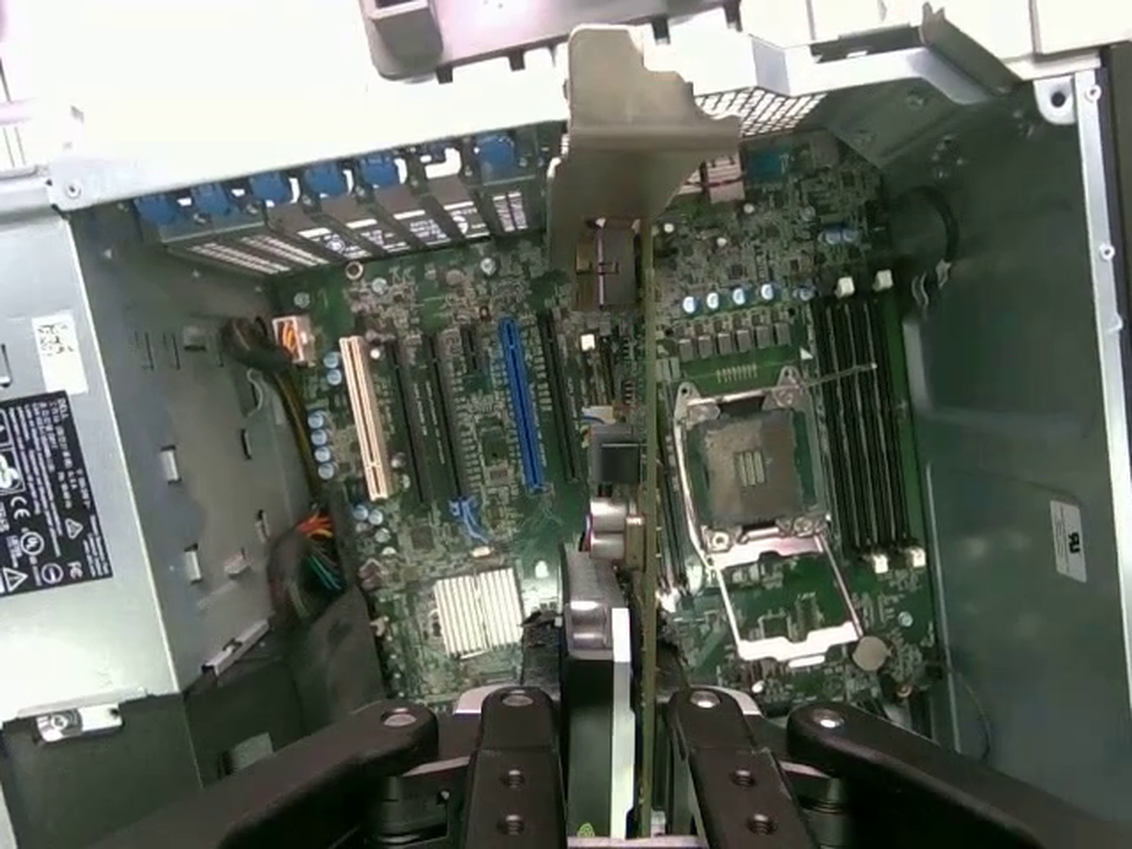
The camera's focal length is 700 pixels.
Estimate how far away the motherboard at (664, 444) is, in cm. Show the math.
Real size ≈ 30.7 cm
Edges: (344, 493), (907, 407)
Apparent size = √((907 - 344)² + (493 - 407)²) = 570 px
Distance from the camera = focal length · real size / apparent size = 700 · 30.7 / 570 = 37.7 cm
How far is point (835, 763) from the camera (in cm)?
9.4
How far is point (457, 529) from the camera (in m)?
0.38
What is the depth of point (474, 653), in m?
0.38
